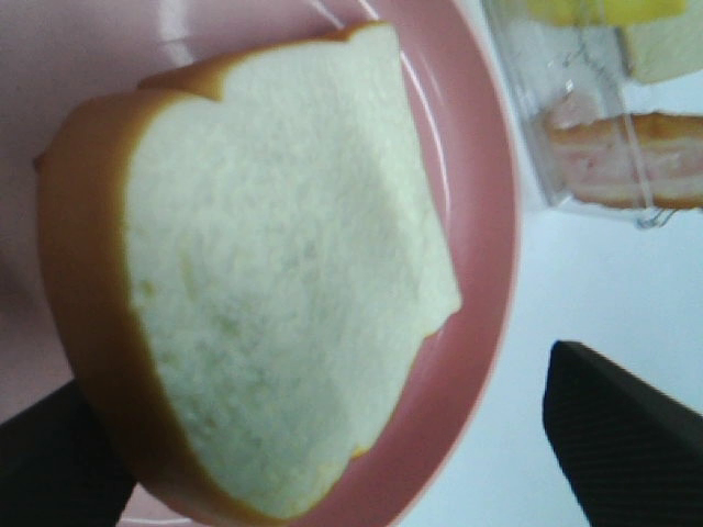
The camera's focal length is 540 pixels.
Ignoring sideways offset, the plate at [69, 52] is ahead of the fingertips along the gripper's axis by 4.3 centimetres.
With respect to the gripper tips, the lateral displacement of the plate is 6.9 centimetres left.
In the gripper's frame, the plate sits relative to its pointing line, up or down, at 6.8 centimetres up.
